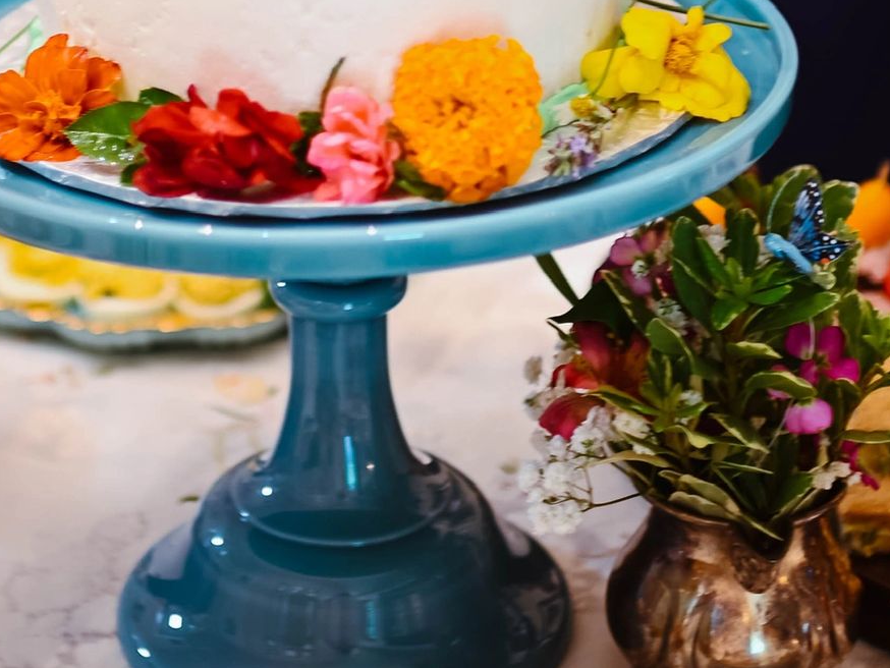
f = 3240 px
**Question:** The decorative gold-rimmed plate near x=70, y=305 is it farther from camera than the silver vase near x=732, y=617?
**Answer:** Yep

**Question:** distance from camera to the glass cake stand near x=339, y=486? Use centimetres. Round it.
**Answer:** ~111 centimetres

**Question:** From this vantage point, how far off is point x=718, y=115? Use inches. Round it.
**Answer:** ~41 inches

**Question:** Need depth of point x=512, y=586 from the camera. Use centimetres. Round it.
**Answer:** ~110 centimetres

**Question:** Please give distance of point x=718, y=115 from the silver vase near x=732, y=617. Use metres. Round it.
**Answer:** ~0.16 metres

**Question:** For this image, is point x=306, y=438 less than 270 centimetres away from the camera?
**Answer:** Yep

